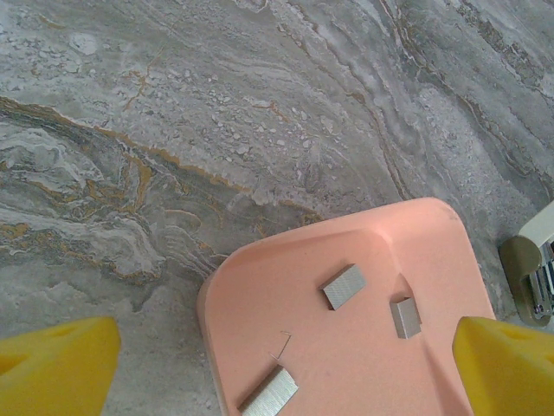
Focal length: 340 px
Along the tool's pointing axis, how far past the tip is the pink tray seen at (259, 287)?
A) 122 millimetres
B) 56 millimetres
B) 56 millimetres
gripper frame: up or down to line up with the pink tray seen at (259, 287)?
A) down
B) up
A) down
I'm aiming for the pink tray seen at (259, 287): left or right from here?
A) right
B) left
B) left
